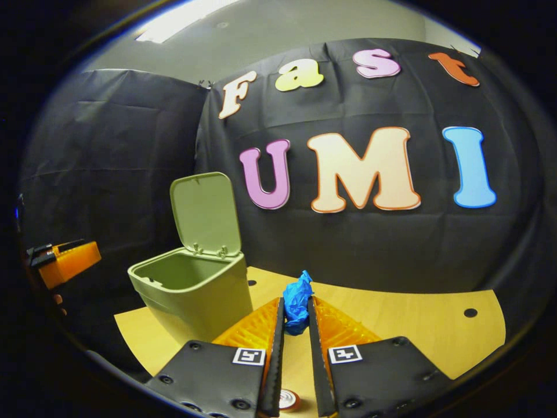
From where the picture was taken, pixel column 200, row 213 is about 16.5 inches away.
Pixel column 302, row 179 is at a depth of 26.7 inches.
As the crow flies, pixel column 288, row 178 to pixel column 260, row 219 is 9.6 inches.
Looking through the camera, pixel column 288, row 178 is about 27.9 inches away.
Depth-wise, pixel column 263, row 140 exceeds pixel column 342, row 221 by 6.2 inches.
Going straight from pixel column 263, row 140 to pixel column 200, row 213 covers 19.9 inches.
